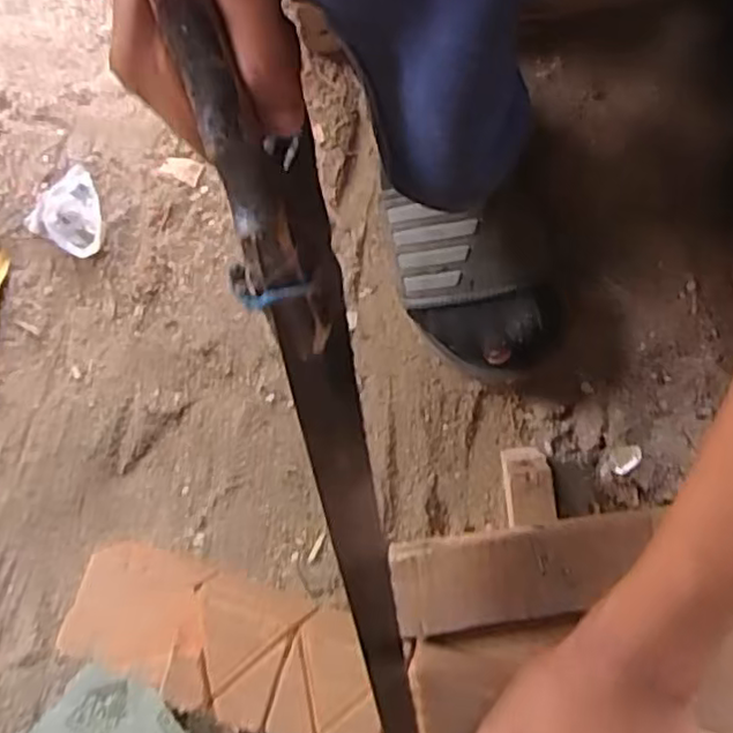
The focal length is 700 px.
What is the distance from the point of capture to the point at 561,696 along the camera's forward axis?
0.956 ft

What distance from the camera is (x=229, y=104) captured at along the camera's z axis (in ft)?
0.832

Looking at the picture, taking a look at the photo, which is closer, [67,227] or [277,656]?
[277,656]

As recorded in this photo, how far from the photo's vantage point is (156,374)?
0.527 metres

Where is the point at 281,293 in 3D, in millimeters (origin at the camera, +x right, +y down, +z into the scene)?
(-30, -28, 269)

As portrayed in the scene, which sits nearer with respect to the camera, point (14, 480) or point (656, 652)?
point (656, 652)

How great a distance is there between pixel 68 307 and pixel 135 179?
104mm

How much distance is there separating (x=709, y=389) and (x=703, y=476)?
0.246 m

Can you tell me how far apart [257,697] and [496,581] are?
12.3 cm

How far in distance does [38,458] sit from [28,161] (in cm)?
21.4

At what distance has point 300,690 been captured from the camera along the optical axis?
13.53 inches

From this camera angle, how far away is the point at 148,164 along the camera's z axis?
535mm

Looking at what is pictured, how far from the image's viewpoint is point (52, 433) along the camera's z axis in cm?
53.4

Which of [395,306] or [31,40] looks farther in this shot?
[31,40]

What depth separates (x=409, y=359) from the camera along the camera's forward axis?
19.48 inches

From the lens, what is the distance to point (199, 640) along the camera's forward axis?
1.176 ft

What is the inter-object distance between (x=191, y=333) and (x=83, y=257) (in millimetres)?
91

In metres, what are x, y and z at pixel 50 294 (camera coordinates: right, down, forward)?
(-0.223, -0.054, 0.542)

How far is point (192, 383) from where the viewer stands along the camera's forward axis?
52.4cm

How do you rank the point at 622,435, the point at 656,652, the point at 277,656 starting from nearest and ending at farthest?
the point at 656,652 < the point at 277,656 < the point at 622,435

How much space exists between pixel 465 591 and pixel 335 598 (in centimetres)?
16.3

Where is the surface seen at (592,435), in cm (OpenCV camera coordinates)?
(15.8, 4.8, 47.3)

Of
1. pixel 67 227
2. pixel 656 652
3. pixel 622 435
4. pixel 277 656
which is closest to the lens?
pixel 656 652
